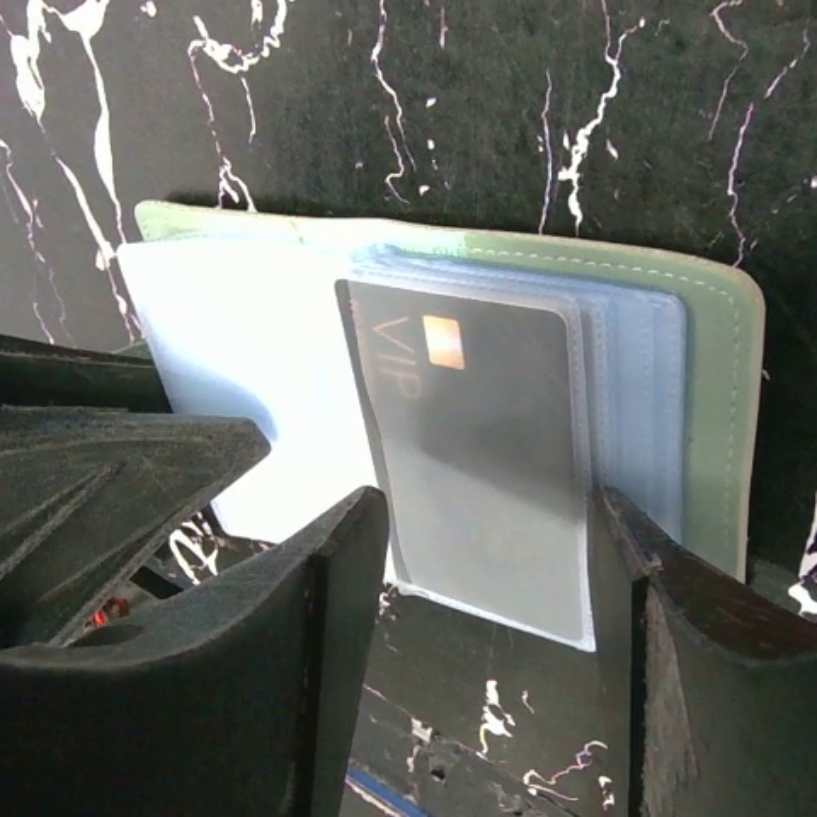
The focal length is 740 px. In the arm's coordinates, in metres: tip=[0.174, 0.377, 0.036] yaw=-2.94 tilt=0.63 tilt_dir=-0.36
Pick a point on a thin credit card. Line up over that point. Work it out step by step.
Thin credit card: pixel (467, 373)
Spot straight below the gripper: (517, 467)
Offset right in the picture ≈ -0.011 m
Offset up in the picture ≈ 0.021 m
Picture right, in the arm's axes = (cos(yaw), sin(yaw)) = (cos(-2.94), sin(-2.94)) = (-0.980, -0.200)
Picture up, in the arm's axes = (-sin(yaw), cos(yaw)) = (0.200, -0.980)
Move = offset right · picture right + offset up · picture up = -0.011 · (-0.980, -0.200) + 0.021 · (0.200, -0.980) = (0.015, -0.018) m
New position = tip + move = (0.174, 0.377) + (0.015, -0.018) = (0.189, 0.359) m
Distance to move = √(0.015² + (-0.018)²) = 0.023 m
Lined up to begin with (within 0.02 m)? 0.023 ≥ 0.02, so no
